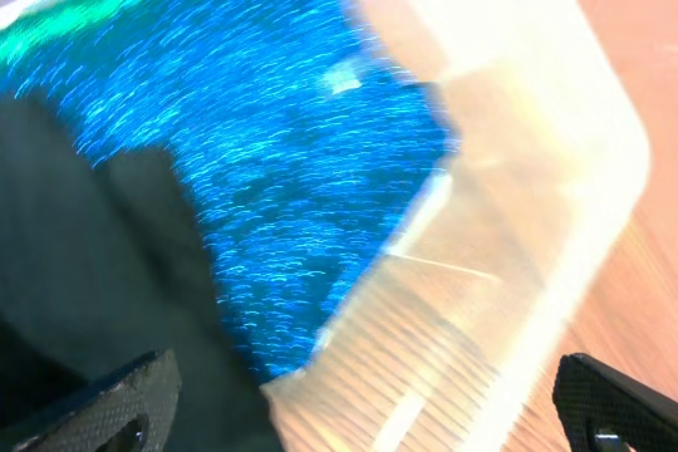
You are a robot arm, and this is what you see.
### How much distance separates the camera from the black cloth at column 91, row 293 (cm)? A rough figure will do.
19

### left/right distance from the fingertips to the black cloth at column 91, row 293
Give it in cm. A rough figure will do.
left by 13

